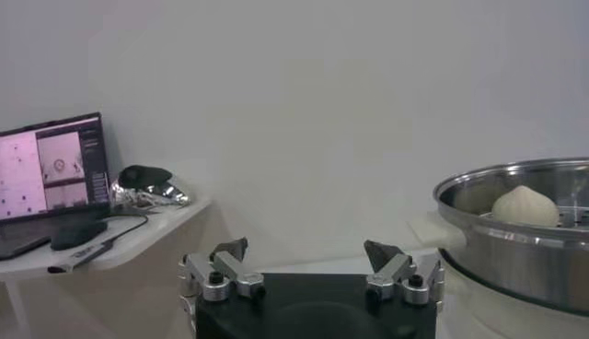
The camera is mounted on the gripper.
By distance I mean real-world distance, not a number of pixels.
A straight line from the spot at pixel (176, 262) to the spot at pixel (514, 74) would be 0.930 m long.
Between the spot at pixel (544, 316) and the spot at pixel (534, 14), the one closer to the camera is the spot at pixel (544, 316).
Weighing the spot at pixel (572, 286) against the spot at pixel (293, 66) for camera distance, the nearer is the spot at pixel (572, 286).
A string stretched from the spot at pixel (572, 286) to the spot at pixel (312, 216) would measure 0.537 m.
